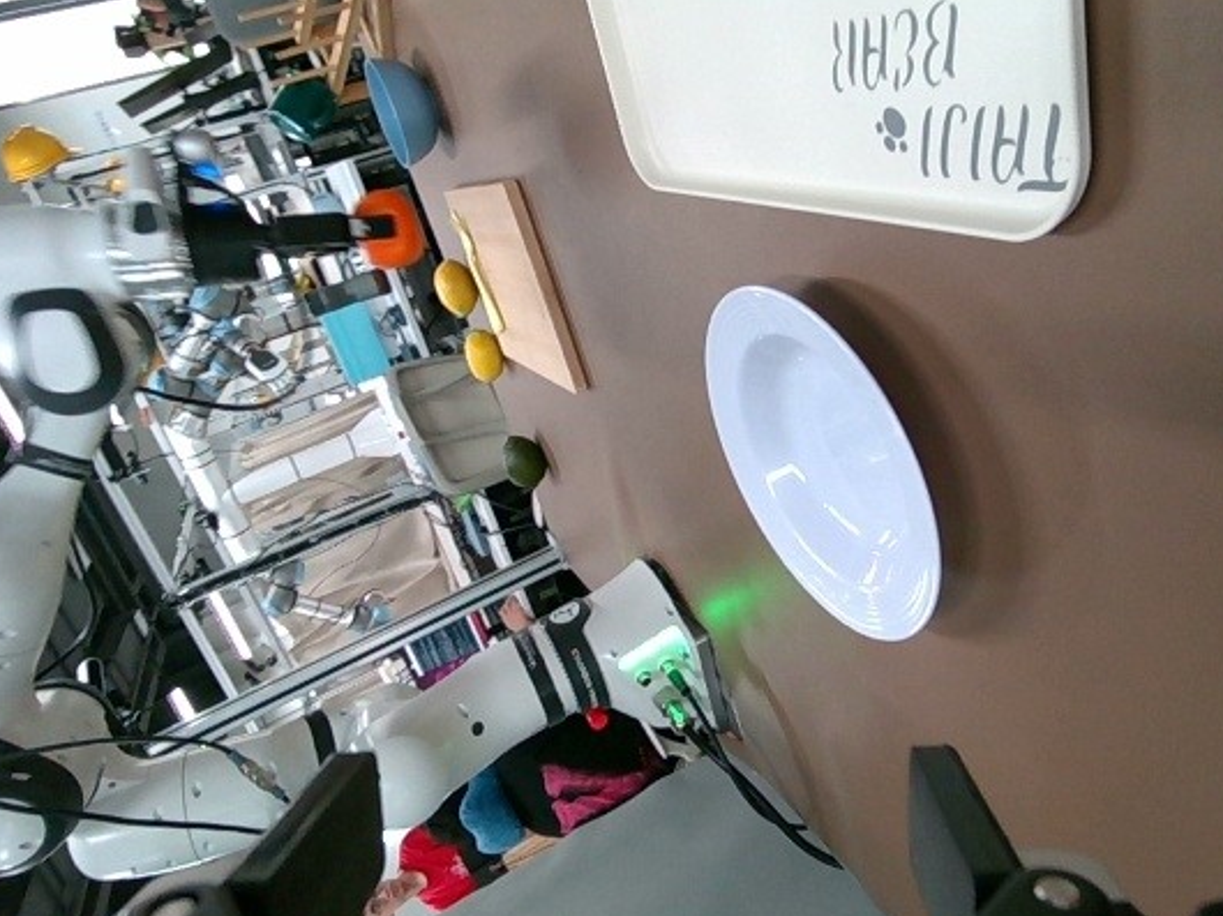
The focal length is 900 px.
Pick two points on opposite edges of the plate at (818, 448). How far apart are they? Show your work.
Real size: about 21.3 cm
Opposite edges: (736, 289), (910, 636)
Size in pixels = sqrt((910 - 736)^2 + (636 - 289)^2) = 388 px
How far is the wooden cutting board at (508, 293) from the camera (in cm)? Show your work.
Real size: about 23.3 cm
Opposite edges: (469, 188), (538, 372)
Size in pixels = sqrt((538 - 469)^2 + (372 - 188)^2) = 197 px
Depth = focal length * real size / size in pixels = 900 * 23.3 / 197 = 106.4 cm
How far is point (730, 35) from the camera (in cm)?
46.2
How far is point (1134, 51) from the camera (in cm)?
27.5
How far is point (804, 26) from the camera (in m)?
0.406
